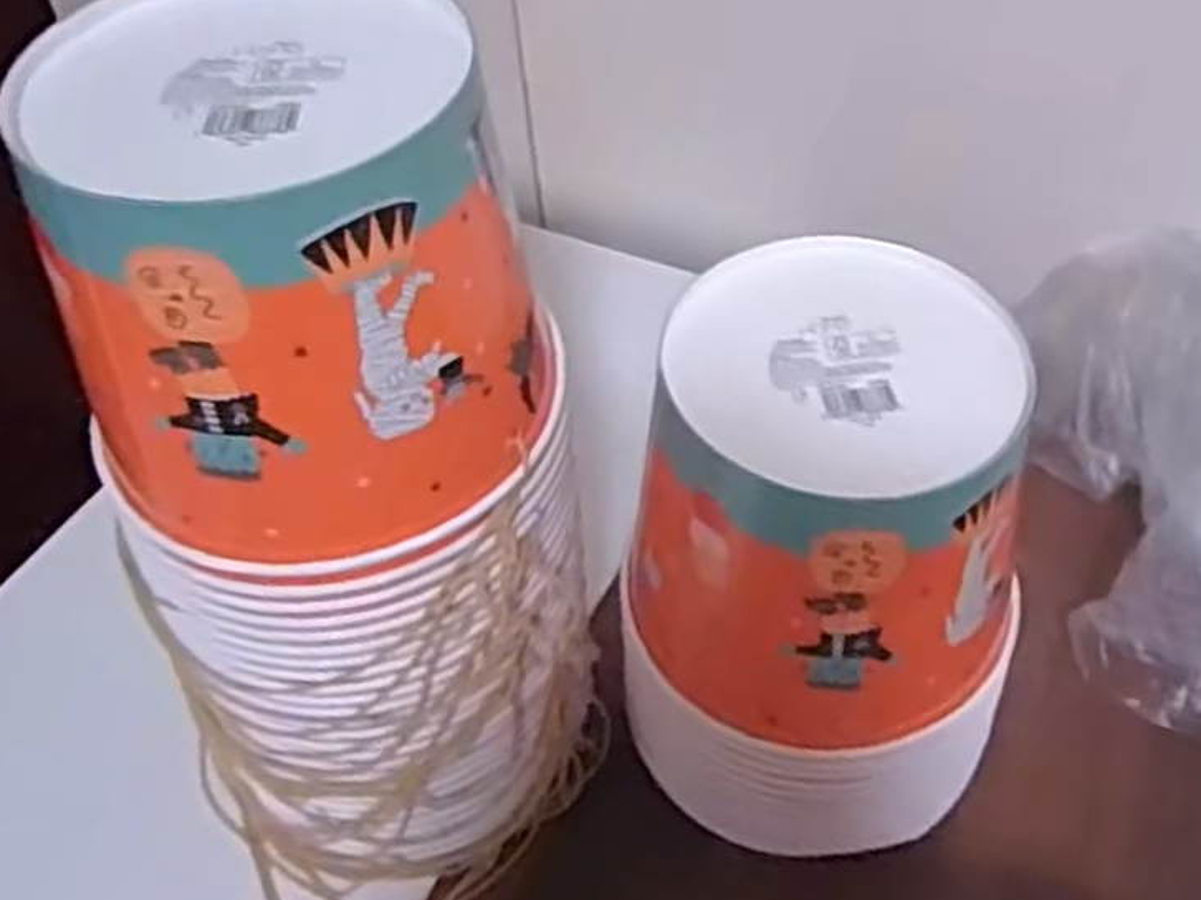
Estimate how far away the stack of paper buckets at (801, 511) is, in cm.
49.5
